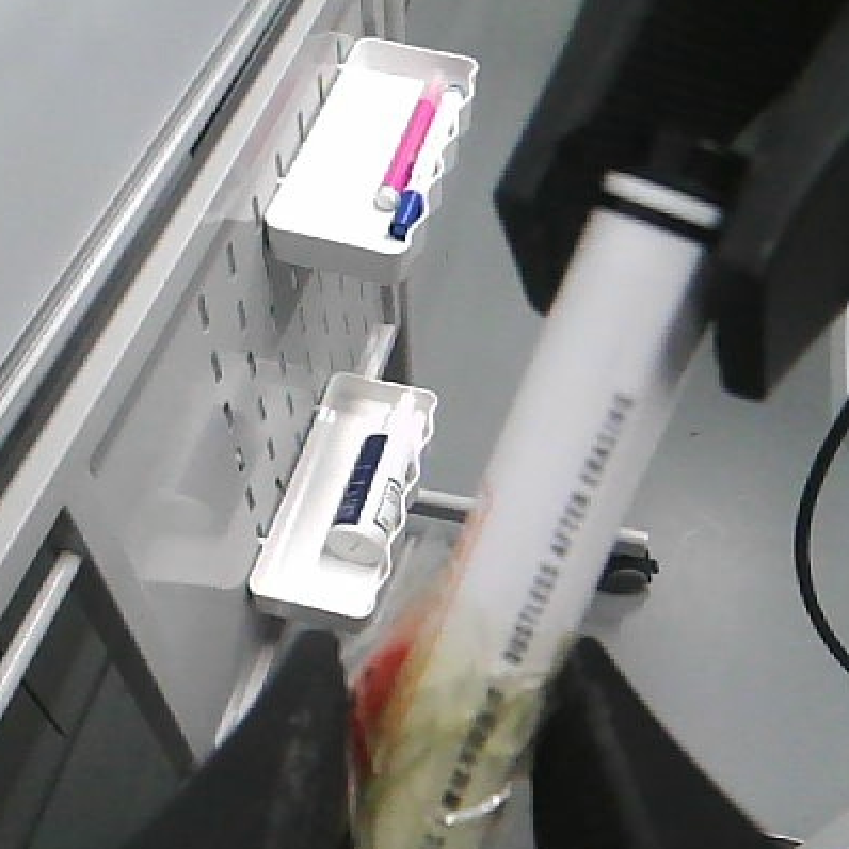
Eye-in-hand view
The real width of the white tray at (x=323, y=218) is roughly 9.2 cm.
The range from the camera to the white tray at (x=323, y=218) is 61.8 cm.
